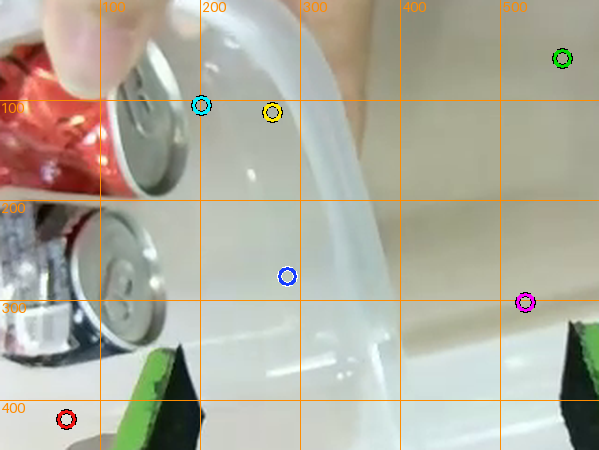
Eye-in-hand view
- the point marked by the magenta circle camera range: 39.5 centimeters
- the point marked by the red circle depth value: 48.7 centimeters
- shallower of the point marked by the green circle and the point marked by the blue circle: The point marked by the green circle
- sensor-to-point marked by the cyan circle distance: 34.6 centimeters
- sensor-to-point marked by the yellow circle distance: 34.4 centimeters
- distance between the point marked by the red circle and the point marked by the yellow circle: 30.2 centimeters
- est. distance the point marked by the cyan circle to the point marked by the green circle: 18.9 centimeters
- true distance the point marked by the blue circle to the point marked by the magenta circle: 14.5 centimeters
